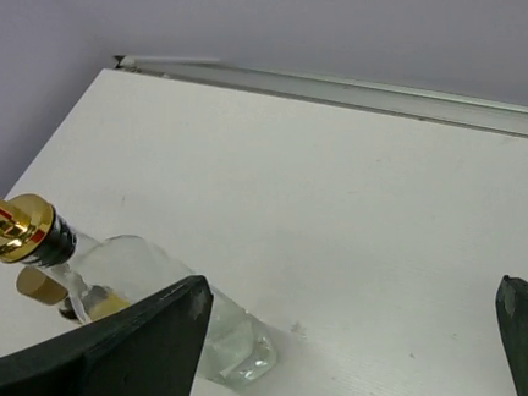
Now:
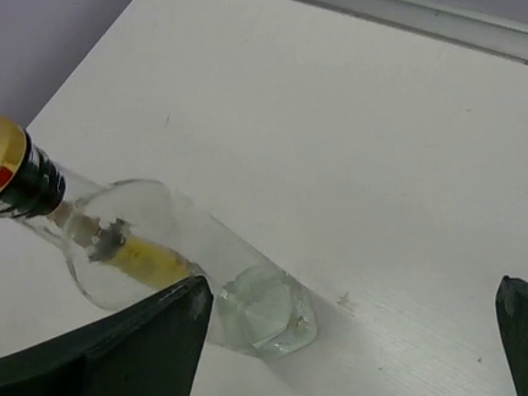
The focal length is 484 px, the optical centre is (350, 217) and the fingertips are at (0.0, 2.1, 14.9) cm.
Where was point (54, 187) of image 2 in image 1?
[70, 242]
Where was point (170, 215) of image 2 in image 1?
[152, 262]
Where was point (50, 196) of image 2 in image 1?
[68, 248]
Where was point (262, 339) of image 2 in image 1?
[228, 366]
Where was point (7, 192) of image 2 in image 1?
[40, 247]
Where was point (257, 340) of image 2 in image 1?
[224, 368]
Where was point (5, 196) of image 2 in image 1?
[38, 250]
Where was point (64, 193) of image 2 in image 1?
[75, 247]
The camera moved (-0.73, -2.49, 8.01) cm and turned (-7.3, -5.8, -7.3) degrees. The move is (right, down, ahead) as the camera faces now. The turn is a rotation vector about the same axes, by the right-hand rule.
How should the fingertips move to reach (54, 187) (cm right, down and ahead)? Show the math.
Match in image 1: (70, 242)
Lens distortion: small
Corrected for the turn = (70, 242) rotated by (7.3, 5.8, 7.3) degrees = (133, 149)
Parallax in x = 133 - 54 = 79 px
Pixels from centre = 133 - 350 = -217 px
Depth = (focal length * move right - pixels from centre * move ahead) / parallax = (484 * (-0.73) - (-217) * 8.01) / 79 = (-353.32 - (-1738.17)) / 79 = 1384.85 / 79 = 17.5 cm
Right of the camera = (x - centre x) * depth / focal length = (54 - 350) * 17.5 / 484 = -10.7 cm
Down from the camera = (y - centre y) * depth / focal length = (187 - 217) * 17.5 / 484 = -1.1 cm
From the fingertips = (right, down, depth) - fingertips = (-10.7, -1.1, 17.5) - (0.0, 2.1, 14.9) = (-10.7, -3.2, 2.6) cm
Between the fingers? no
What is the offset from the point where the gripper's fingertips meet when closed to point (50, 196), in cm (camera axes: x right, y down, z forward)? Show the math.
Match in image 1: (68, 248)
Lens distortion: small
Corrected for the turn = (68, 248) rotated by (7.3, 5.8, 7.3) degrees = (131, 155)
Parallax in x = 131 - 50 = 81 px
Pixels from centre = 131 - 350 = -219 px
Depth = (focal length * move right - pixels from centre * move ahead) / parallax = (484 * (-0.73) - (-219) * 8.01) / 81 = (-353.32 - (-1754.19)) / 81 = 1400.87 / 81 = 17.3 cm
Right of the camera ~ -10.9 cm
Down from the camera ~ -0.8 cm
From the fingertips = (right, down, depth) - fingertips = (-10.9, -0.8, 17.3) - (0.0, 2.1, 14.9) = (-10.9, -2.9, 2.4) cm
Between the fingers? no
